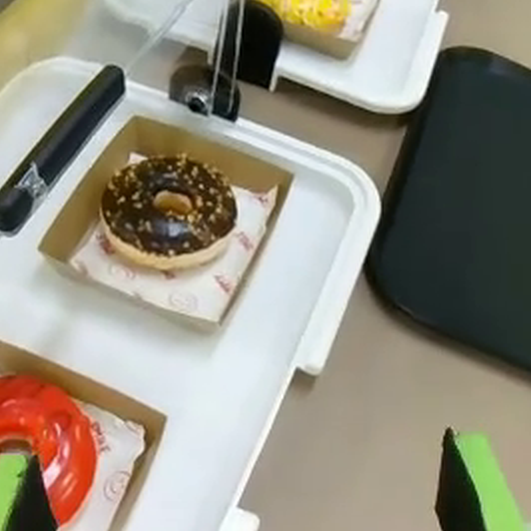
[request] Which way would a fan aimed from the chocolate donut @ (168,210) at the red donut @ (24,410) push the air, right or left as seen by the camera?
[reply] Left
[request] If the chocolate donut @ (168,210) and the red donut @ (24,410) traded places, would the red donut @ (24,410) end up to the right or left of the chocolate donut @ (168,210)?
[reply] Right
